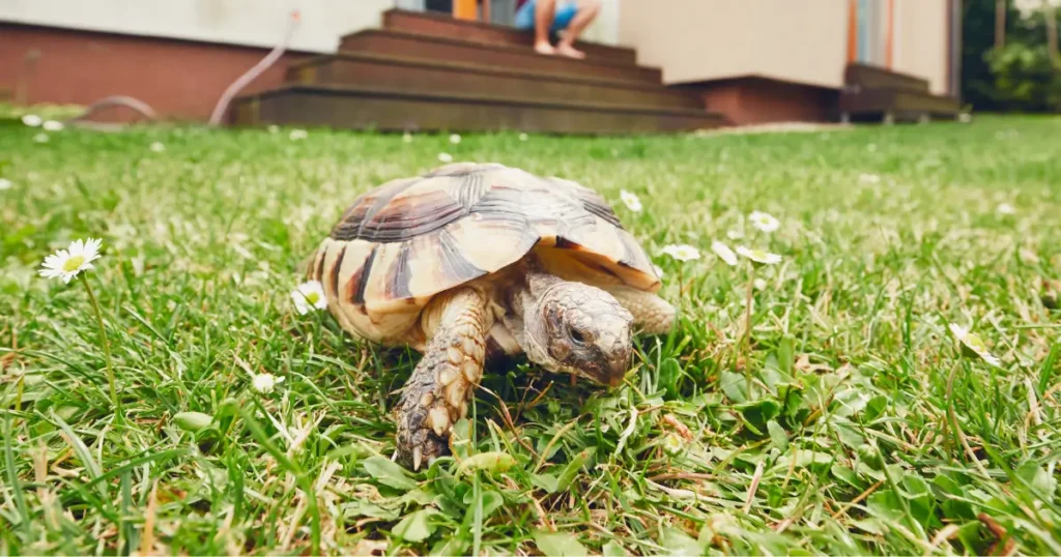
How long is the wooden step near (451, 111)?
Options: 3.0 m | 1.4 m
3.0 m
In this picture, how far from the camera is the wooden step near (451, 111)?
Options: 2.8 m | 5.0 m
5.0 m
